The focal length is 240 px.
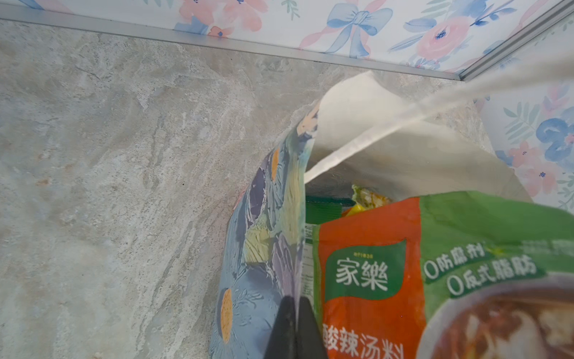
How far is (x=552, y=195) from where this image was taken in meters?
0.618

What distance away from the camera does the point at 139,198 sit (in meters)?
0.307

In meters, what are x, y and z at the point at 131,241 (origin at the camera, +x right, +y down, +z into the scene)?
(-0.179, 0.066, 0.292)

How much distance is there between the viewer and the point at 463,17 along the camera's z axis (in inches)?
20.75

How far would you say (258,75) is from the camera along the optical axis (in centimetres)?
42.4

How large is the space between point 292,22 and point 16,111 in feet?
1.328

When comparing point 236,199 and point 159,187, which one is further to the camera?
point 236,199

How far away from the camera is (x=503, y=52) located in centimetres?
65.1

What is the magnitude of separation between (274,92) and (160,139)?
198 mm

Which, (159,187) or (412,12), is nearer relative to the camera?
(159,187)

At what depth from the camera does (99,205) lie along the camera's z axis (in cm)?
29.0

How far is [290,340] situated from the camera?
7.3 cm

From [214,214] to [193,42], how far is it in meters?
0.271

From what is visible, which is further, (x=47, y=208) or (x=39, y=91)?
(x=39, y=91)

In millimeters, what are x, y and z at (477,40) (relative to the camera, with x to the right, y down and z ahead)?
(515, -348, 615)

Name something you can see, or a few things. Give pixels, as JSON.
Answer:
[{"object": "orange-green packet", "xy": [369, 248]}]

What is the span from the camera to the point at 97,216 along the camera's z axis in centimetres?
28.6

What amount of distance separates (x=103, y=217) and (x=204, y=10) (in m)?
0.318
